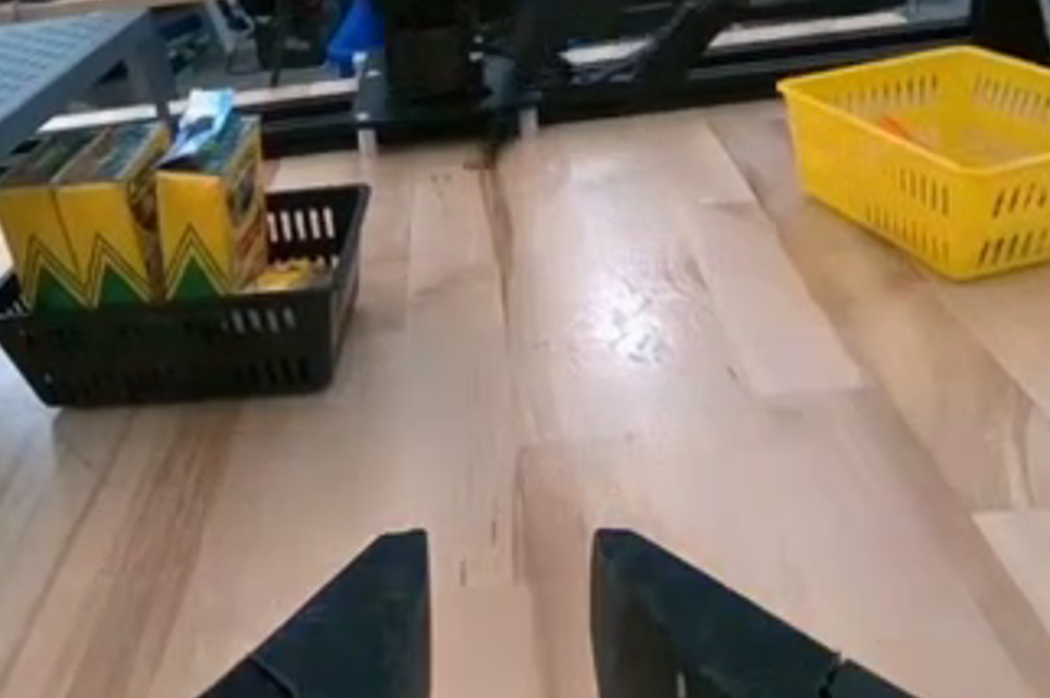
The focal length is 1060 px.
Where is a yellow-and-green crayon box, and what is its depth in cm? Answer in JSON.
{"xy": [73, 200], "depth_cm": 41.3}
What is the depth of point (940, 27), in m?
0.700
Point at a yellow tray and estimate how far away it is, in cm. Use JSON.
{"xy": [901, 145], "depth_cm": 45.5}
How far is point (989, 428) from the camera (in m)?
0.363
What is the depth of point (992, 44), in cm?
67.4
